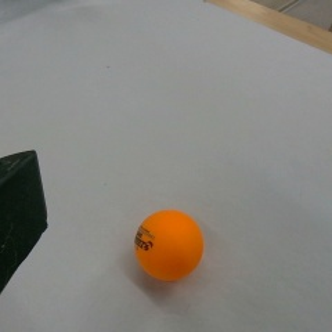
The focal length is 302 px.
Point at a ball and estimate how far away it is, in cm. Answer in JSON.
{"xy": [169, 245], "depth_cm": 15.9}
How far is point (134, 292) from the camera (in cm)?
17.7
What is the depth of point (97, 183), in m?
0.223
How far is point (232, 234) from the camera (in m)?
0.204
